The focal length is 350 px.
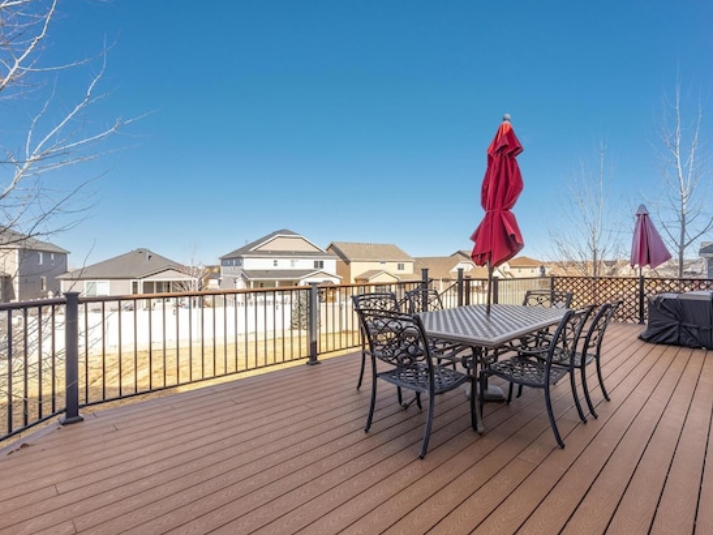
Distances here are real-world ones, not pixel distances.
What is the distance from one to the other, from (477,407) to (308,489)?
143cm

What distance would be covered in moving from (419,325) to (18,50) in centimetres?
394

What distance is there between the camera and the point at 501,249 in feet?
9.66

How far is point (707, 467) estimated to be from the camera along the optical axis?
1807 mm

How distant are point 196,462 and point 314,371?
1912 millimetres

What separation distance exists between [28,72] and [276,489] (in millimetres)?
3855

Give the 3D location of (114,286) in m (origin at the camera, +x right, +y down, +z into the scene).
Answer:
(-17.87, 1.43, 27.47)

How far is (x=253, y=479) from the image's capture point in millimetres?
1909

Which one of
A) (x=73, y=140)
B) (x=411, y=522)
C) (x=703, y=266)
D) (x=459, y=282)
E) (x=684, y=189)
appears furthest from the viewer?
(x=703, y=266)

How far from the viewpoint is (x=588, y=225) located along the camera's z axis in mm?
10949

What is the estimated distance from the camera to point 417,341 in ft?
8.06

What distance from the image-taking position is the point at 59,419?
3.02 metres

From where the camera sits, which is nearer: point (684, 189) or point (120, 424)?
point (120, 424)

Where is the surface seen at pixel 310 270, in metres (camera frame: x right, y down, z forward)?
(-3.70, 0.30, 30.16)

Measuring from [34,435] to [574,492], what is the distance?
11.2 feet

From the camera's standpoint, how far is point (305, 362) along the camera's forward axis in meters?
4.64

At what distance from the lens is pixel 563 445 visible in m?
2.09

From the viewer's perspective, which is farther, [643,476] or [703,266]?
[703,266]

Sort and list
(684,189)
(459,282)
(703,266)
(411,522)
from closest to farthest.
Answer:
(411,522)
(459,282)
(684,189)
(703,266)

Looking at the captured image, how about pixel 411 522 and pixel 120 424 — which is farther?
pixel 120 424

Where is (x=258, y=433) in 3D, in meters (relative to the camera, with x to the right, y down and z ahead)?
(-0.66, 1.15, 2.47)

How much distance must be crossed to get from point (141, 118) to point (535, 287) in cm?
896

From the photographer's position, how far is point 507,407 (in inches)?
110
